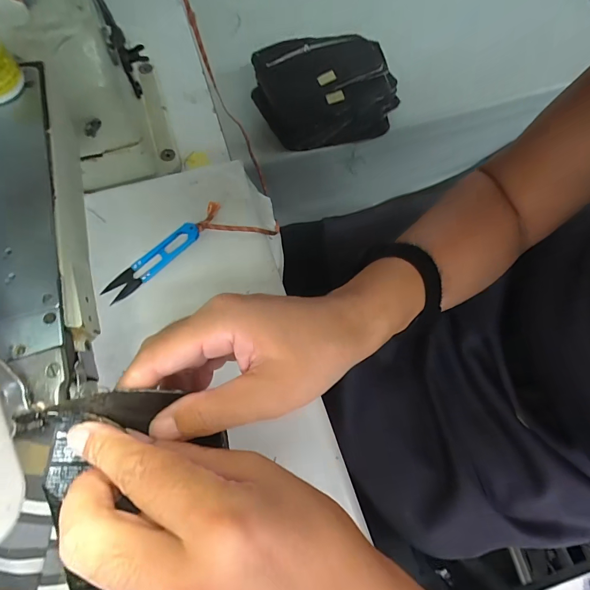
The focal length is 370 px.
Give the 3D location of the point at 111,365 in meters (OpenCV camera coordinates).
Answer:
(-0.160, 0.062, 0.324)

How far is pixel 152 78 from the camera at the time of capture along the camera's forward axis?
1.393 ft

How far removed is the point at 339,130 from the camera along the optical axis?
647 mm

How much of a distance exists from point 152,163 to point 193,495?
1.110 ft

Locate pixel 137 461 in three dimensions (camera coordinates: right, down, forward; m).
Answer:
(-0.063, 0.067, 0.150)

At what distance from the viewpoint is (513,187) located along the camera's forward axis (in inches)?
12.50

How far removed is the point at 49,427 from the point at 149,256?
202mm

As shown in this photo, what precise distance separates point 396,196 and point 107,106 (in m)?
0.761

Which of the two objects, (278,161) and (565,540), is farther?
(278,161)

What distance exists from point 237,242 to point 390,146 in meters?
0.506

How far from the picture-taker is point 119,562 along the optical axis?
0.123 meters

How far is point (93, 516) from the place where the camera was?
13.4 cm

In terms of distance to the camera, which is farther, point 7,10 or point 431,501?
point 431,501

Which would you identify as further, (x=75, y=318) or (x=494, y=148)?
(x=494, y=148)

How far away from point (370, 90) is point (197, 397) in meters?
0.611

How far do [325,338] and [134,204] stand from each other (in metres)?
0.263

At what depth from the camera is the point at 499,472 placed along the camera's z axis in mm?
383

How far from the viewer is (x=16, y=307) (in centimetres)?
19.8

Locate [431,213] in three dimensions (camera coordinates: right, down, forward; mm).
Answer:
(122, -73, 333)

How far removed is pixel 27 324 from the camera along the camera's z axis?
0.195 metres

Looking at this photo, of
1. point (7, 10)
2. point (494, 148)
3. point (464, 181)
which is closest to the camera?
point (7, 10)

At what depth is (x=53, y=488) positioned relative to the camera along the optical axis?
171mm

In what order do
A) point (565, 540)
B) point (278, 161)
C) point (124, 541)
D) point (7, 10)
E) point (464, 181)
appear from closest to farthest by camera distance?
point (124, 541)
point (7, 10)
point (464, 181)
point (565, 540)
point (278, 161)
